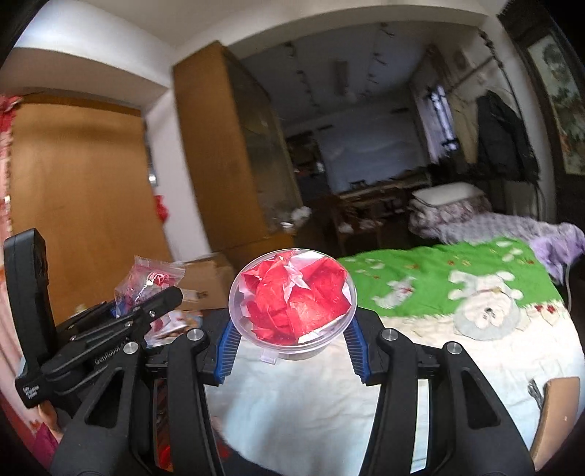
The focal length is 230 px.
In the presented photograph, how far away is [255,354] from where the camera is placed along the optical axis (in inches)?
19.23

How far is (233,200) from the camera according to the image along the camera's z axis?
48.28 inches

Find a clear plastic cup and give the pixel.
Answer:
(293, 297)

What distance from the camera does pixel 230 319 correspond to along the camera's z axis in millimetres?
88

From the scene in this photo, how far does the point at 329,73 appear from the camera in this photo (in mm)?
2392

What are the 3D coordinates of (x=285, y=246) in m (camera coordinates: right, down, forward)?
(-0.045, 0.067, 1.214)

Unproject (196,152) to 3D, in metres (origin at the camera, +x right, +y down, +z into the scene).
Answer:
(-0.591, -0.495, 1.222)

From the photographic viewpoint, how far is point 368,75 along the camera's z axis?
2.576 m

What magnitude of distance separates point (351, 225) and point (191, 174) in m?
1.456

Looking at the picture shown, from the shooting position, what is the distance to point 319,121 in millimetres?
3890

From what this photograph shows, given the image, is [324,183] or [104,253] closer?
[104,253]

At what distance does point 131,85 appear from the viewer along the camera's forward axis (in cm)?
86.6

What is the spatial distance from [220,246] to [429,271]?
111.6 cm

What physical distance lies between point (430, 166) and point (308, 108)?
7.815ft

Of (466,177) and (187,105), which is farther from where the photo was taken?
(466,177)

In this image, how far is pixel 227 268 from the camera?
1187mm

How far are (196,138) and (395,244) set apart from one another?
2087 millimetres

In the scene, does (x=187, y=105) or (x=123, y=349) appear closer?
(x=123, y=349)
